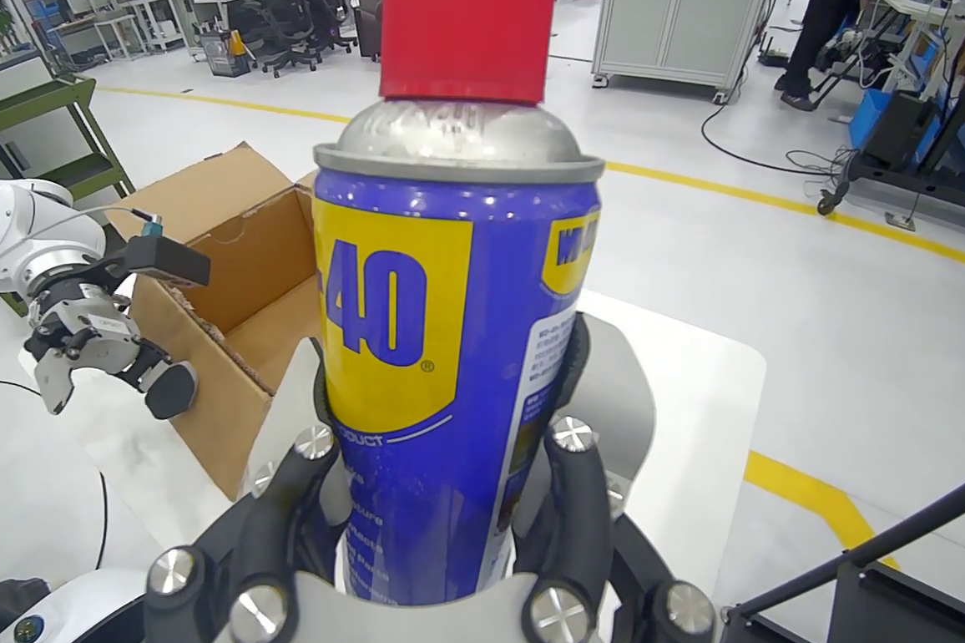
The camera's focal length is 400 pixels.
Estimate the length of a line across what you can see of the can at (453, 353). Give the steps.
True size ≈ 5.6 cm
Edges: (323, 348), (562, 358)
Apparent size = √((562 − 323)² + (358 − 348)²) = 239 px
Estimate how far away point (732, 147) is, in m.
2.239
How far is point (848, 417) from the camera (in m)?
1.075
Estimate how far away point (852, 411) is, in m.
1.086
